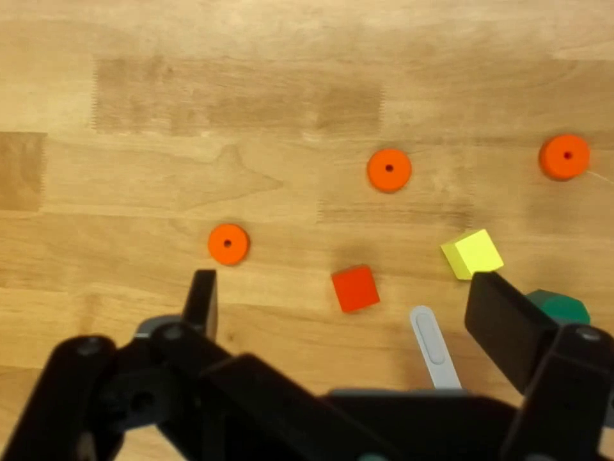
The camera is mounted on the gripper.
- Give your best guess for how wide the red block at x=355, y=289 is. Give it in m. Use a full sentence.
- Side to side, the width of the red block at x=355, y=289 is about 0.03 m.
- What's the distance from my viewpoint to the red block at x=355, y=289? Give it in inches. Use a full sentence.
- The red block at x=355, y=289 lies at roughly 16 in from the camera.
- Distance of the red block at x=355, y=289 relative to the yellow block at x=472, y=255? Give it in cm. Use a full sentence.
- The real-world distance between the yellow block at x=472, y=255 and the red block at x=355, y=289 is approximately 10 cm.
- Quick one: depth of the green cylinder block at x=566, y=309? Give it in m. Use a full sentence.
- From the lens, the green cylinder block at x=566, y=309 is about 0.37 m away.
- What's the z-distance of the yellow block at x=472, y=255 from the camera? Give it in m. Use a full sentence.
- The camera sees the yellow block at x=472, y=255 at a depth of 0.39 m.
